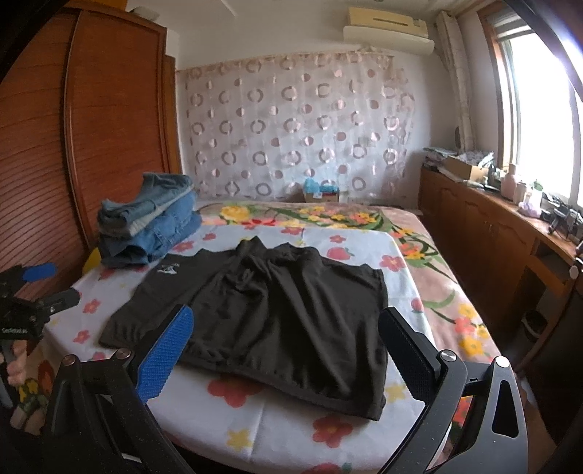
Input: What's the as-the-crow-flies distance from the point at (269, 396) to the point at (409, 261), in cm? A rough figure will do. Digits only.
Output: 85
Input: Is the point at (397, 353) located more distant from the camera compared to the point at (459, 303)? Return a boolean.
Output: False
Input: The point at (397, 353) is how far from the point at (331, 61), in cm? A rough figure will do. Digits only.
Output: 226
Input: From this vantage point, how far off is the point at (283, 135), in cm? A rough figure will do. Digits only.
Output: 194
